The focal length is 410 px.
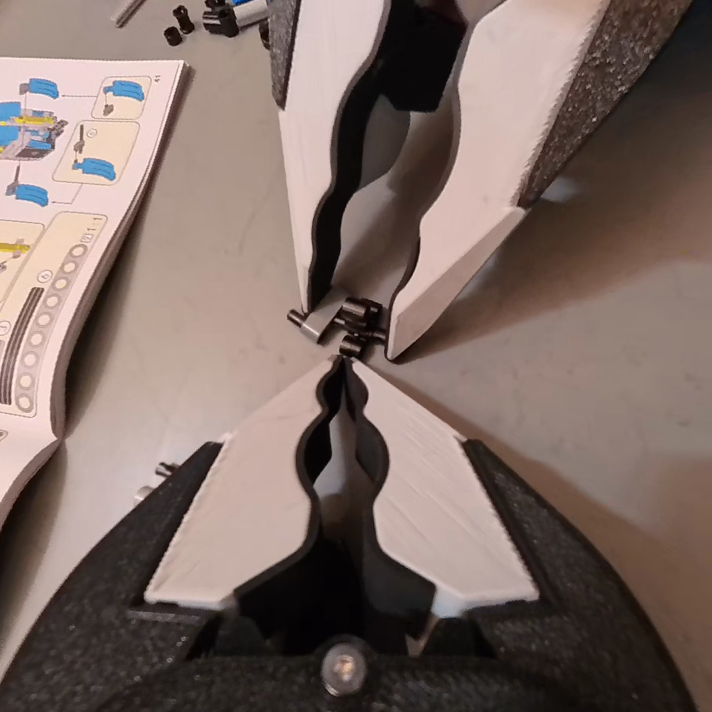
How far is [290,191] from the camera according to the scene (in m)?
0.138

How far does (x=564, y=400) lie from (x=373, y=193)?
112 mm

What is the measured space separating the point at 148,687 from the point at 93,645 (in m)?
0.014

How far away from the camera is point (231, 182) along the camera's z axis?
0.629ft

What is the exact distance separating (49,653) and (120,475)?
110 mm

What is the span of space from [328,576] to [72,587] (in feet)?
0.288

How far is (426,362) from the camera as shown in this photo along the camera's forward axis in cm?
15.4

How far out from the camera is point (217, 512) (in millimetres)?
74

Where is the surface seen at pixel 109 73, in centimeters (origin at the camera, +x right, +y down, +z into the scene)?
(-12.2, -13.6, 21.8)

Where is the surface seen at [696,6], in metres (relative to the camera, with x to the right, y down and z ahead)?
(0.144, -0.147, 0.197)

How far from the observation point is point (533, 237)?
0.167 m

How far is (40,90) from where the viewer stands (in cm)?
21.9

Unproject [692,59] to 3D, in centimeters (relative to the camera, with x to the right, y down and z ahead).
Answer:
(13.8, -12.0, 18.8)

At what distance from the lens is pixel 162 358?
16.6cm

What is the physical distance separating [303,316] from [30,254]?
0.390 feet

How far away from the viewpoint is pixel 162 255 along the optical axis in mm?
182

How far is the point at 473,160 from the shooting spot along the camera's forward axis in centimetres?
10.9

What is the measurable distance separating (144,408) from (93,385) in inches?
0.99
